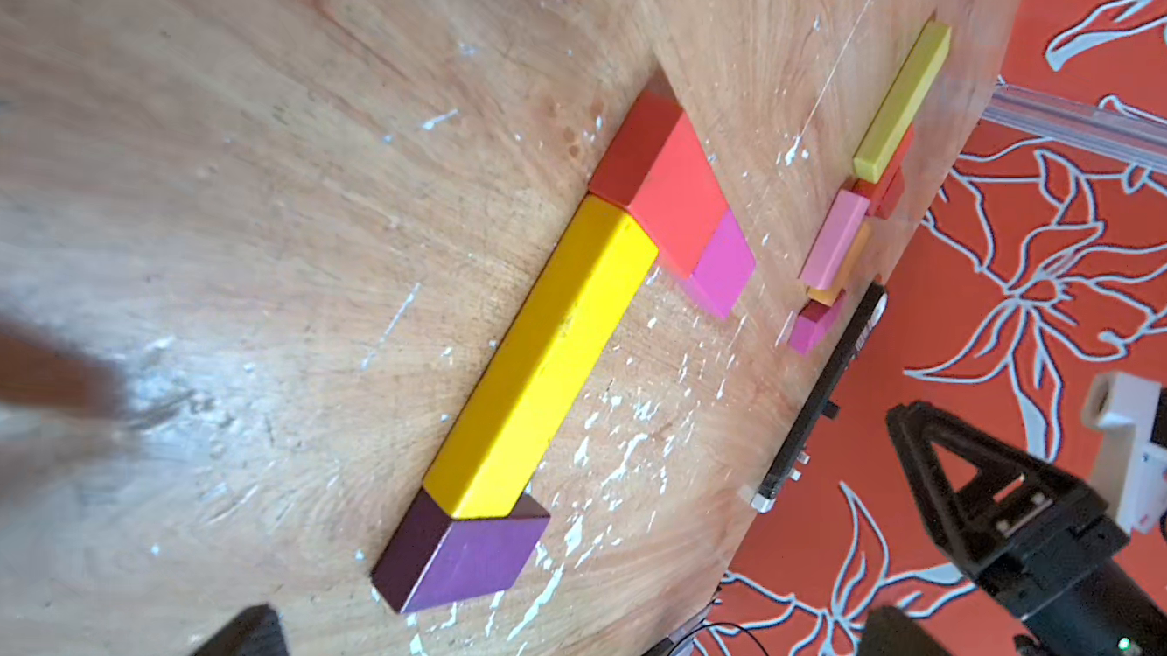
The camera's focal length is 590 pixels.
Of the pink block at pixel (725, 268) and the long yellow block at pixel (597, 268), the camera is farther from the pink block.
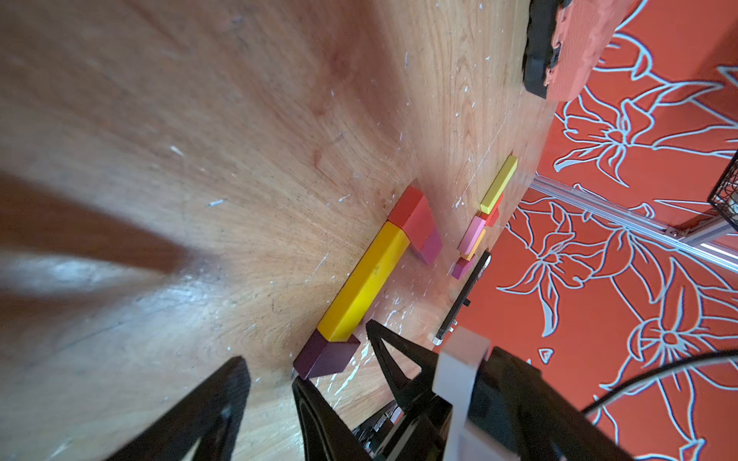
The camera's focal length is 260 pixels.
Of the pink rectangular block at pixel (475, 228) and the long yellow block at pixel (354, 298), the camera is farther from the pink rectangular block.
